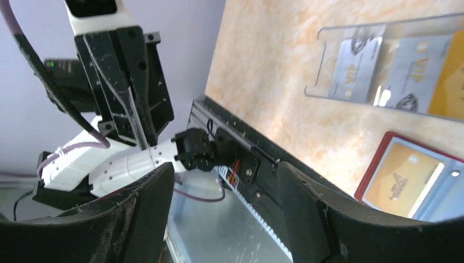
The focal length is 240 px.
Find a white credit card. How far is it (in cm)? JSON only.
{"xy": [360, 49], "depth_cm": 32.6}
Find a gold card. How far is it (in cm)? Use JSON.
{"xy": [408, 172], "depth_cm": 27.6}
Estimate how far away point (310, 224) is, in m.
0.091
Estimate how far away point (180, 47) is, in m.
0.727
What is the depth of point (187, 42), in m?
0.732
